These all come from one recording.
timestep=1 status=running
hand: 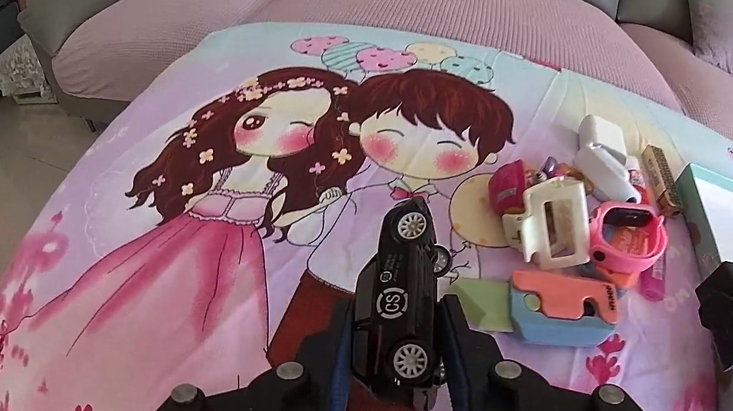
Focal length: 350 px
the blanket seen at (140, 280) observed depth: 17.6 centimeters
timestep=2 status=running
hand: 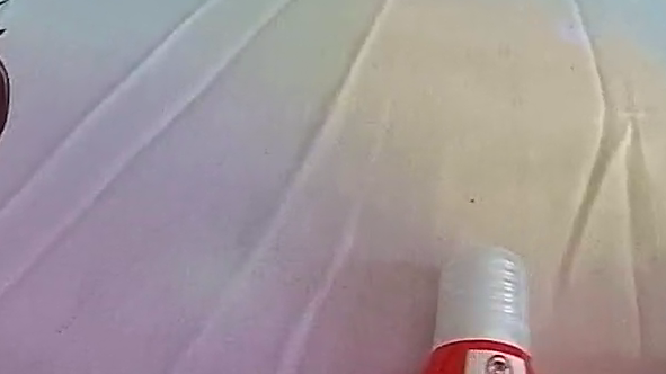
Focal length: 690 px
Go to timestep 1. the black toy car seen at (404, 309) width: 2.6 centimeters
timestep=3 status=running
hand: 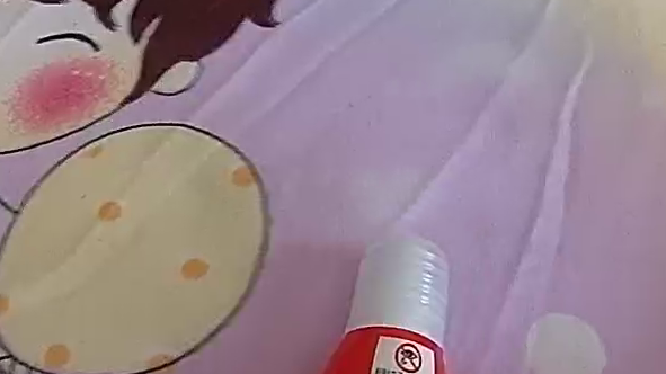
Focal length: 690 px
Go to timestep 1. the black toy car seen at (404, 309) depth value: 9.8 centimeters
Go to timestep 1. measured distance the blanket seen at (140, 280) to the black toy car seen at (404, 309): 18.2 centimeters
